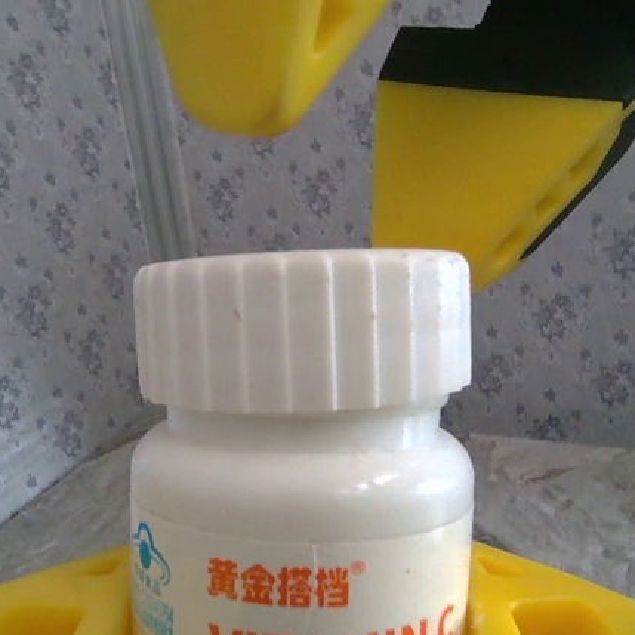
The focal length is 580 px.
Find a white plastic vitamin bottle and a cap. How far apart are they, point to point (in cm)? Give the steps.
White plastic vitamin bottle: at (302, 489), depth ~ 5.6 cm
Cap: at (316, 332), depth ~ 5.5 cm
Gap across the image ~ 1.5 cm
Depth gap = 5.6 - 5.5 = 0.1 cm
Distance = sqrt(gap across the image**2 + depth gap**2) = sqrt(1.5**2 + 0.1**2) = 1.5 cm
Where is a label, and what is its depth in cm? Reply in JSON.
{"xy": [253, 625], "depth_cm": 5.7}
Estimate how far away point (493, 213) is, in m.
0.126
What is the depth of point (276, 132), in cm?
6.5
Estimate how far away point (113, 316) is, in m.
0.632
